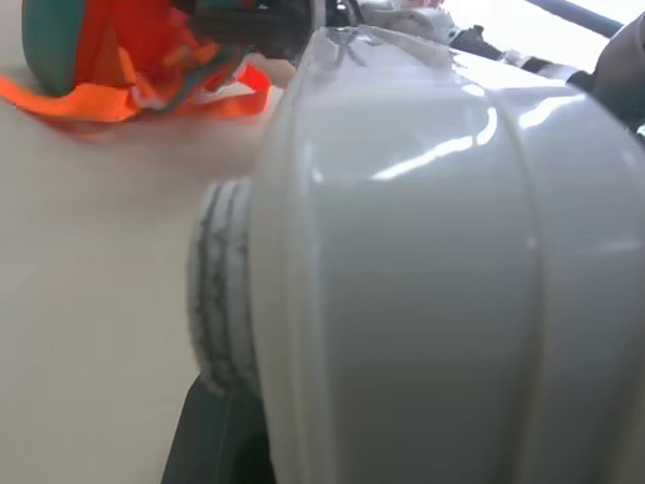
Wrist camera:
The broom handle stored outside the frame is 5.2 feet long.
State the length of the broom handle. 5.2 feet
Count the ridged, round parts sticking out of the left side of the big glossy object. There is one ridged, round part.
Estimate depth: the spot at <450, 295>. 53 mm
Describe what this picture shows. A large, glossy white or grey object with a ridged round part on its side fills the right of a blurry close-up, with an orange and green item with straps behind it on a pale surface.
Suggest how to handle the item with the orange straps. Move it slowly and keep its loose straps from snagging on anything nearby.
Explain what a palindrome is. A palindrome is a word or phrase that reads the same forwards and backwards.
